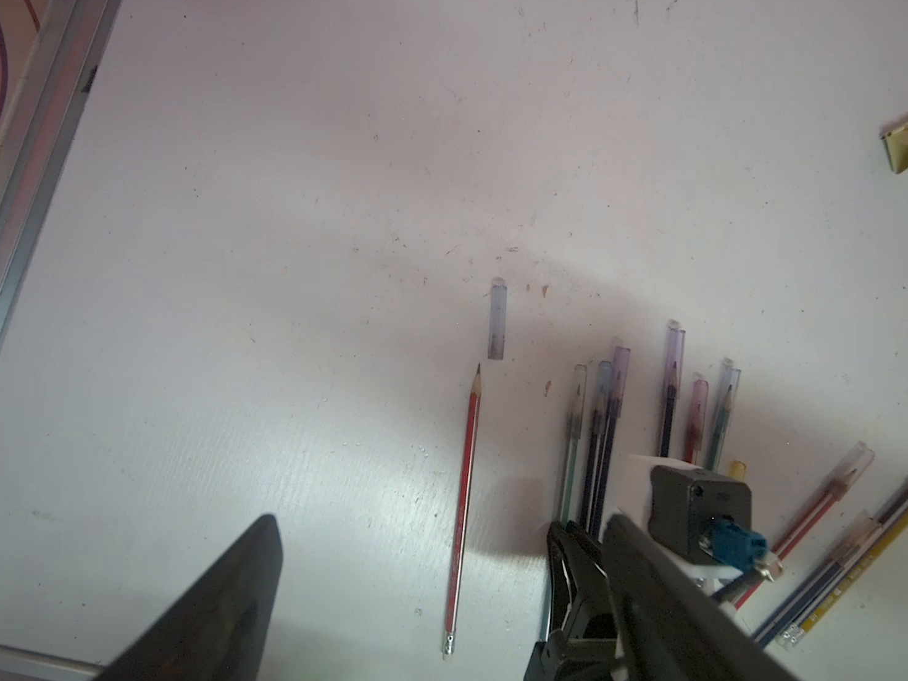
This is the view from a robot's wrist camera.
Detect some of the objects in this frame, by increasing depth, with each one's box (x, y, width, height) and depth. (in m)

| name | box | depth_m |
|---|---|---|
| clear plastic pen cap | [488, 277, 19, 83] | 0.281 |
| capped pen | [578, 361, 34, 169] | 0.297 |
| clear plastic pen cap | [590, 361, 22, 73] | 0.297 |
| clear plastic pen cap | [610, 346, 20, 55] | 0.298 |
| capped pen | [588, 346, 42, 194] | 0.298 |
| clear plastic pen cap | [664, 321, 22, 76] | 0.305 |
| capped pen | [659, 321, 27, 136] | 0.305 |
| clear plastic pen cap | [718, 359, 23, 49] | 0.312 |
| capped pen | [705, 359, 36, 113] | 0.313 |
| clear plastic pen cap | [830, 511, 53, 55] | 0.328 |
| clear plastic pen cap | [827, 441, 48, 59] | 0.332 |

